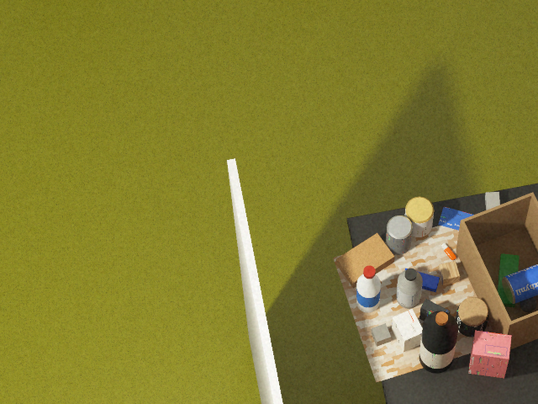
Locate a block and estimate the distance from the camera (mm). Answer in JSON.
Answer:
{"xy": [449, 273], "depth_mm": 5301}

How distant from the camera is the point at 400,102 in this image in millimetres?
6498

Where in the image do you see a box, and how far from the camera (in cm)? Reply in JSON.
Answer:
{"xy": [407, 330], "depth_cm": 519.3}

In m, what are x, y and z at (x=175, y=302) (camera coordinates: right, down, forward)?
(-0.286, 0.307, 6.267)

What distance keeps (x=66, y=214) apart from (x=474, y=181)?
1.274m

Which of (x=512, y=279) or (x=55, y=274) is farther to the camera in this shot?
(x=55, y=274)

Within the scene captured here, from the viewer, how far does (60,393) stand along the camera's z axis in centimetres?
616.9

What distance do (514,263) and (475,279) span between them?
13.1 centimetres

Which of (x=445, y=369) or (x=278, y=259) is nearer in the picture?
(x=445, y=369)

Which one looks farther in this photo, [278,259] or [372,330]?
[278,259]

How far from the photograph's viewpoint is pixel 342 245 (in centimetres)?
632.1

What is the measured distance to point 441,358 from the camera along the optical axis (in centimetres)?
513.6

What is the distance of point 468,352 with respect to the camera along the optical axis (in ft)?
17.273

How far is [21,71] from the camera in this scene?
6580mm

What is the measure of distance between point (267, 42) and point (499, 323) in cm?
174.3

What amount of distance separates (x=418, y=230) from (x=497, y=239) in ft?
0.707

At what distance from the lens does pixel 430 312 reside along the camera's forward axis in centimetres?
521.4

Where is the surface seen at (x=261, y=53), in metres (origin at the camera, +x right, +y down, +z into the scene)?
(-0.023, -0.476, 6.578)

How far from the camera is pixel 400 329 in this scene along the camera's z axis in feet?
17.041
